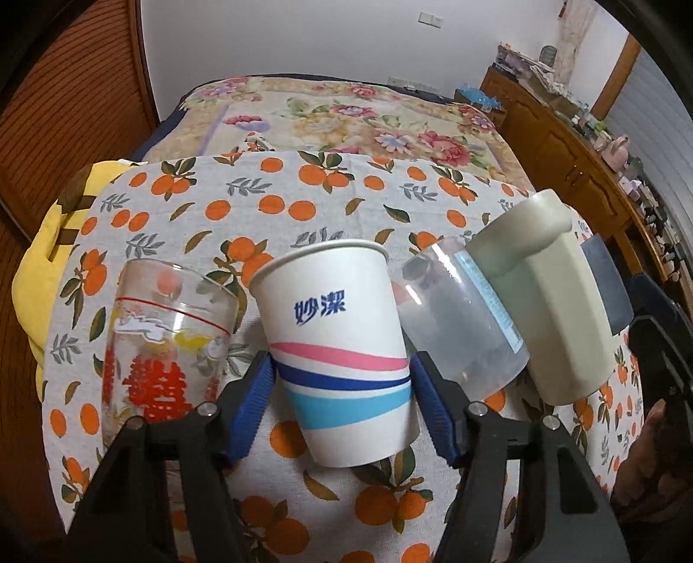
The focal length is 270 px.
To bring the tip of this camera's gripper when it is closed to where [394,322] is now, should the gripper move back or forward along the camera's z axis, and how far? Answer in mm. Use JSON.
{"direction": "back", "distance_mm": 25}

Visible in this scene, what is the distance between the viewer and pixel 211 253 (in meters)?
0.163

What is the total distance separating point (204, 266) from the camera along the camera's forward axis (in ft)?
0.519

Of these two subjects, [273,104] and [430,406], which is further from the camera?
[273,104]

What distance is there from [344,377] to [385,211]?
15.3 cm

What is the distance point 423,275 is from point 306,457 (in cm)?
11.3

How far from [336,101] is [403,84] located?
121.0 centimetres

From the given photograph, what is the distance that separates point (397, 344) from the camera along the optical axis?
4.05 inches

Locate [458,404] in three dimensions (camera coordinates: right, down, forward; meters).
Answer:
(0.038, 0.039, 0.077)

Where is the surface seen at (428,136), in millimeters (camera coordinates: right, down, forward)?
(298, -542, 808)

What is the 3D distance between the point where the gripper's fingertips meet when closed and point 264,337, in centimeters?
4.9

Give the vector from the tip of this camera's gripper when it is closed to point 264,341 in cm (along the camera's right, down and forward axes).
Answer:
(-4.6, -0.4, 1.5)

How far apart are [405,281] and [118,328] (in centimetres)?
13.5

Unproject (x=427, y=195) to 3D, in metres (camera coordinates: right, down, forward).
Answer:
(0.076, -0.085, 0.227)

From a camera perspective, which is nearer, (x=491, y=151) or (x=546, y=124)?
(x=491, y=151)

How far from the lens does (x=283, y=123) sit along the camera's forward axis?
68.4 centimetres

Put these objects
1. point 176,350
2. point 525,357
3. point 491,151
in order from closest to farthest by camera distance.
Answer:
1. point 176,350
2. point 525,357
3. point 491,151

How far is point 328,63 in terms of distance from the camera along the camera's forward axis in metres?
1.348

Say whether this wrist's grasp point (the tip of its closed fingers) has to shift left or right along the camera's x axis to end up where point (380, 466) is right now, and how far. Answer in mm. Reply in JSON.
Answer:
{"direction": "right", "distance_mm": 20}

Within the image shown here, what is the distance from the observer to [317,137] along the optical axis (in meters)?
0.674

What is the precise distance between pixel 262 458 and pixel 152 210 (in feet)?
0.658

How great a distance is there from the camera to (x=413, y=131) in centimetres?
80.1

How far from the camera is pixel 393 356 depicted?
9.9 centimetres

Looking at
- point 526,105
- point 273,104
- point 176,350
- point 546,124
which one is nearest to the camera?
point 176,350

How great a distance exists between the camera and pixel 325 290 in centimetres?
9.5

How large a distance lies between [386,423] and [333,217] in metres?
0.149
